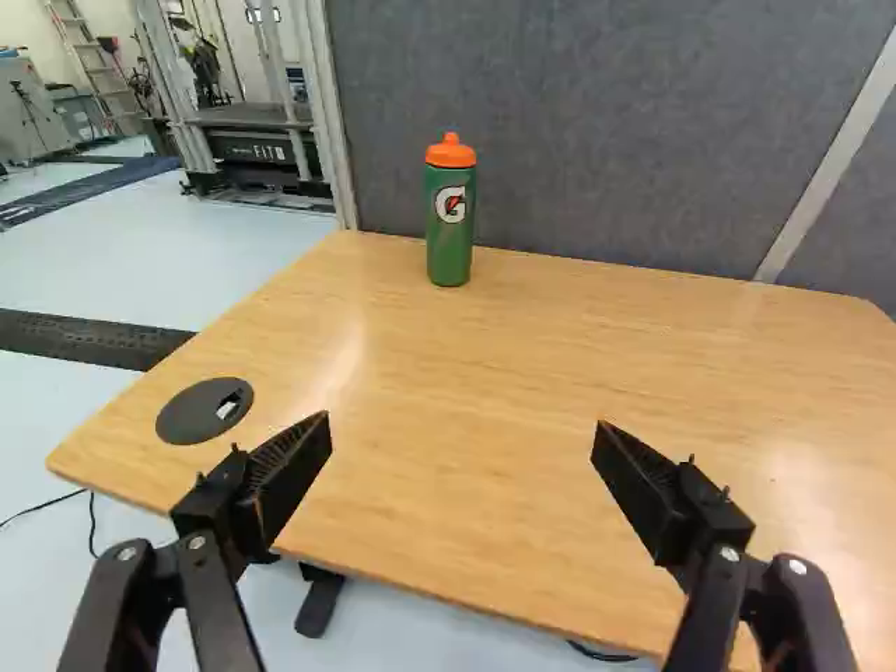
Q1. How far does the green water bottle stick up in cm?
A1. 20.5 cm

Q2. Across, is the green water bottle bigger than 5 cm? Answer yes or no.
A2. yes

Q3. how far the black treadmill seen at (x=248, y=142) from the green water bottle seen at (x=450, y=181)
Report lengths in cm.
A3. 297.4 cm

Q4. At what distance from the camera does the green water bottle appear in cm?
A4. 46.3 cm

